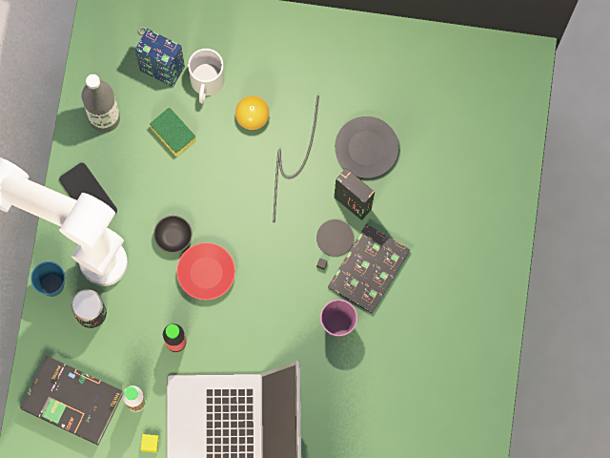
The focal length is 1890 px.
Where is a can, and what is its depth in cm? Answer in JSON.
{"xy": [89, 308], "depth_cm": 442.7}
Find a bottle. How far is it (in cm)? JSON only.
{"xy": [174, 338], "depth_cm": 439.4}
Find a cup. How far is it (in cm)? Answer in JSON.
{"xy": [338, 318], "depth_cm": 453.7}
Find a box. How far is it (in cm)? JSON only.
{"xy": [160, 57], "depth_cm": 451.1}
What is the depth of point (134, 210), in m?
4.596
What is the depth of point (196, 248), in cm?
455.7
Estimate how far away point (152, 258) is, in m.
4.569
